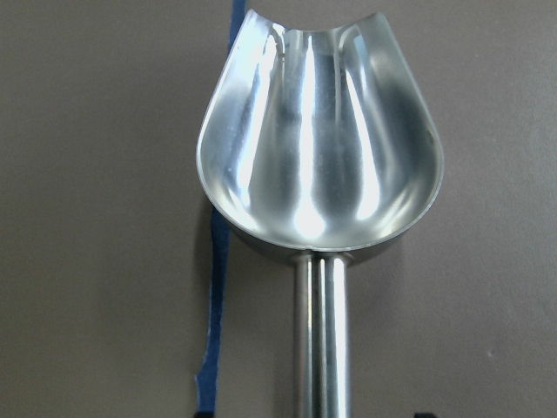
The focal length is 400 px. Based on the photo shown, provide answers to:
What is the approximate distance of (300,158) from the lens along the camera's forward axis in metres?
0.190

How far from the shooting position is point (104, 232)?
19.8cm

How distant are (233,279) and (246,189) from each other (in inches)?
1.78

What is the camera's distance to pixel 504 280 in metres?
0.189

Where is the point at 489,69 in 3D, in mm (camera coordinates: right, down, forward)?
(118, -78, 227)

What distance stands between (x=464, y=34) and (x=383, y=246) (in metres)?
0.159

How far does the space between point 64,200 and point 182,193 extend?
0.060m

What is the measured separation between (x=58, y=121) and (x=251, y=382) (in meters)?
0.169

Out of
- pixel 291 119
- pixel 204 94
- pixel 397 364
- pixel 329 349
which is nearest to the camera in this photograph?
pixel 329 349

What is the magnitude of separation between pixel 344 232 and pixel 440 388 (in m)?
0.080

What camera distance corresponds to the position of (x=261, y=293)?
0.615 feet

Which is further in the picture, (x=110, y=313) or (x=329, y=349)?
(x=110, y=313)

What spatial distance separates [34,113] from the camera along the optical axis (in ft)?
0.722

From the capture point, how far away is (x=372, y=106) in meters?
0.201

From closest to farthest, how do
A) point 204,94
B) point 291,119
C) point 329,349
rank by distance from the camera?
point 329,349
point 291,119
point 204,94

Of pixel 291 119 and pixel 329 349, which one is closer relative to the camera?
pixel 329 349

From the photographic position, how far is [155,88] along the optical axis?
225 millimetres

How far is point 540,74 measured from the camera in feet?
0.739

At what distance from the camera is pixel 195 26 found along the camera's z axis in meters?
0.238

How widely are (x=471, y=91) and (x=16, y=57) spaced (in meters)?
0.260

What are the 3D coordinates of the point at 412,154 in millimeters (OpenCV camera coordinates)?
(60, -24, 182)

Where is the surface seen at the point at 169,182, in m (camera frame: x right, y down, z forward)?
(-0.057, -0.013, 0.206)

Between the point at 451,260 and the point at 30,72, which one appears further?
the point at 30,72
